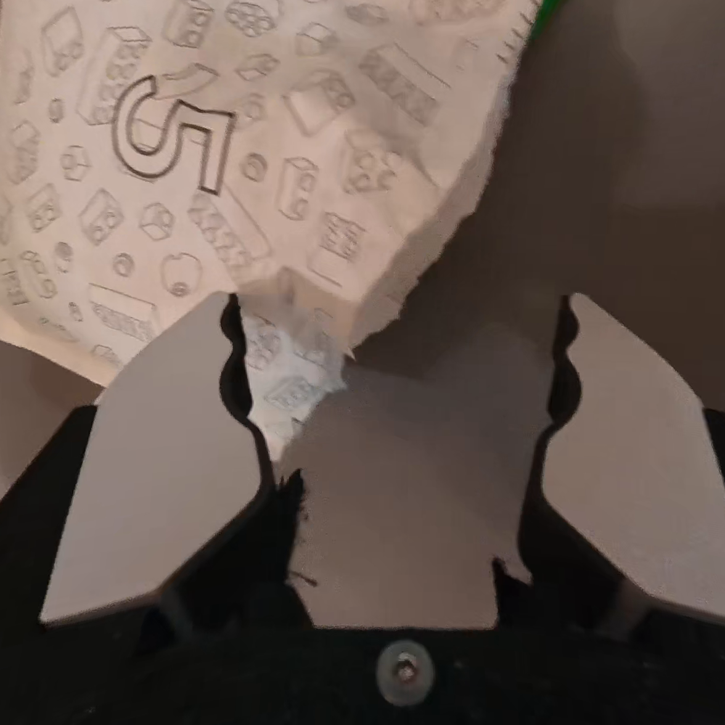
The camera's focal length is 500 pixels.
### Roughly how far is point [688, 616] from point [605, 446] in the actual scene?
1.0 in

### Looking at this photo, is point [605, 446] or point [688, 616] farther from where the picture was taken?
point [605, 446]

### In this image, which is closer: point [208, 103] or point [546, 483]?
point [546, 483]

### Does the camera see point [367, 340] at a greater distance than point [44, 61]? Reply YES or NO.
YES

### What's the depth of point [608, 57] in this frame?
6.5 in

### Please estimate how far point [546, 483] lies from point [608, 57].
6.6 in

